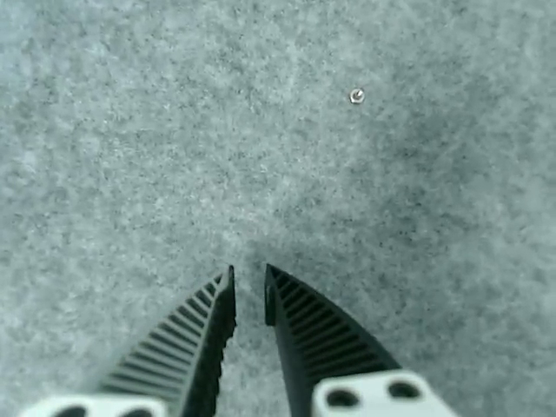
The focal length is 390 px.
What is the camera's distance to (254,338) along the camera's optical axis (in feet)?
0.482

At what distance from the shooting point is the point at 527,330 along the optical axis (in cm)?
15.8

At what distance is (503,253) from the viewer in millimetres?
156

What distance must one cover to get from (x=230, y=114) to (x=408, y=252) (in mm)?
86

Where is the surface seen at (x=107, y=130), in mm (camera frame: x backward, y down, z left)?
(-142, -28, 61)

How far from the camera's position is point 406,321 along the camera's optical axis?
0.152 m

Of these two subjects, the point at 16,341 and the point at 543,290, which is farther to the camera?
the point at 543,290

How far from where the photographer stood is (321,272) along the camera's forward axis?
149 millimetres

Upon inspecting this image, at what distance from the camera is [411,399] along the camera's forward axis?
73mm

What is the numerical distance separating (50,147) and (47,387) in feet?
0.280

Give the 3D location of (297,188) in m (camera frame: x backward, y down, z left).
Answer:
(-0.148, -0.008, -0.008)

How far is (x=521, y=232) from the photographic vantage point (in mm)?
157

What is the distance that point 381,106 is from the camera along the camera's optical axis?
0.501ft

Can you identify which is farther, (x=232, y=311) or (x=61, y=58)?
(x=61, y=58)

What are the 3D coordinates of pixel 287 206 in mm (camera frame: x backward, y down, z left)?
(-148, -1, -4)

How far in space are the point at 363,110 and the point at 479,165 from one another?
5.1 cm

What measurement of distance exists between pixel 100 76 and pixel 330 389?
0.424 ft

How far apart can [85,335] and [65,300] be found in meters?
0.015

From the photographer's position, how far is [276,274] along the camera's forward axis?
123mm

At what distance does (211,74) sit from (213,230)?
58mm
